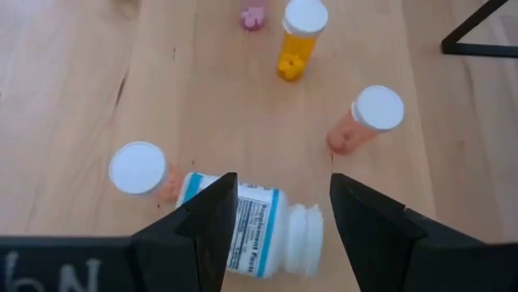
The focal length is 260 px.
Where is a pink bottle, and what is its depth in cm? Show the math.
Position in the image: (375, 114)
Edge pixels: (353, 102), (373, 137)
Apparent size = √((373 − 353)² + (137 − 102)²) = 40 px
Real size ≈ 2.3 cm
Distance from the camera = focal length × real size ÷ apparent size = 260 × 2.3 ÷ 40 = 14.9 cm
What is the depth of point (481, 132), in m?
0.209
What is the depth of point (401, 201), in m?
0.189
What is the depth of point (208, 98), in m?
0.204
